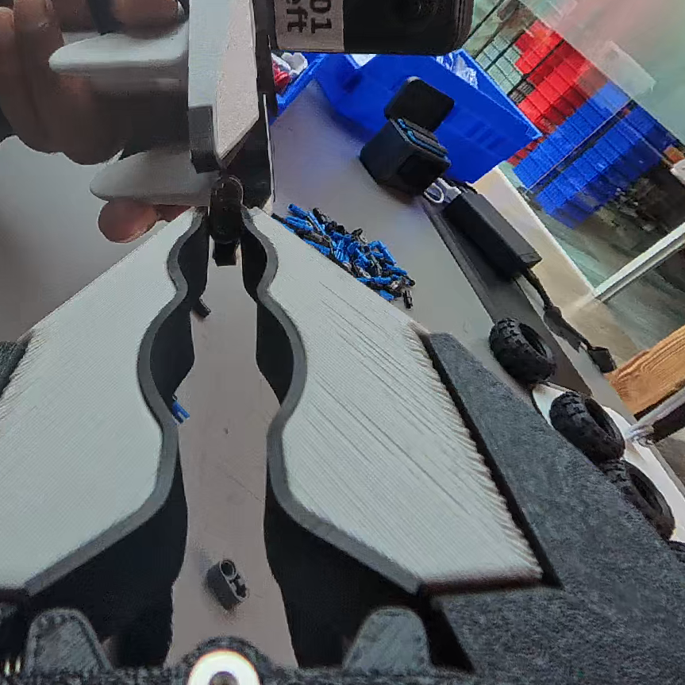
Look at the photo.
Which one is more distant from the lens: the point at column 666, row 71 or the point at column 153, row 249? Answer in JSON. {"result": "point at column 666, row 71"}
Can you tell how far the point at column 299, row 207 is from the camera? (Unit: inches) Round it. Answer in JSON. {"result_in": 18}
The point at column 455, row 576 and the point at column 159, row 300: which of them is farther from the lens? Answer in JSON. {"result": "point at column 159, row 300"}
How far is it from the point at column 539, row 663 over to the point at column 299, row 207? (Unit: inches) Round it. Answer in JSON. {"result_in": 17}
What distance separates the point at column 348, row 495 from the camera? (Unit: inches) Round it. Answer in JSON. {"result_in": 3}
